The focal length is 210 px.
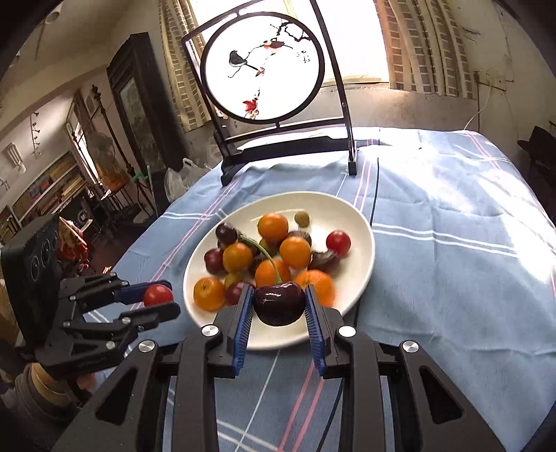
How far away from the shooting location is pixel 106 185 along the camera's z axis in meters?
2.291

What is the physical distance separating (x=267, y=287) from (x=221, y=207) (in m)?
0.344

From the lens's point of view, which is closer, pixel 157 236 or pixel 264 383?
pixel 264 383

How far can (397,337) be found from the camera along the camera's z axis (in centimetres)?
17.1

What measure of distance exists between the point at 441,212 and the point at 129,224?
3.164 metres

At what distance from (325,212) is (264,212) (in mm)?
105

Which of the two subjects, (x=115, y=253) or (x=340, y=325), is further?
(x=115, y=253)

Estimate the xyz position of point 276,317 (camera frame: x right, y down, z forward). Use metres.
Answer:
(-0.002, 0.044, 0.110)

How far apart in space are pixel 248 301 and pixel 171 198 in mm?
1345

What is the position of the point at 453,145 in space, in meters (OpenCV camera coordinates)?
(0.480, -0.251, 0.403)

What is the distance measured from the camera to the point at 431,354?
0.140 metres

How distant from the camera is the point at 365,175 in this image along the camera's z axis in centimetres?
40.9

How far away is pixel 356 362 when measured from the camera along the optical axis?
62 millimetres

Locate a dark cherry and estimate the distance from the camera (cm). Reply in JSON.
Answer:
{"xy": [279, 303], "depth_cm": 10.9}

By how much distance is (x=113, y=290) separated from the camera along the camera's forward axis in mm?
156

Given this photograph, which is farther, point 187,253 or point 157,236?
point 157,236

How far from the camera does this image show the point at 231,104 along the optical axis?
1.505 ft

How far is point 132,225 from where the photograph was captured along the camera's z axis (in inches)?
93.82
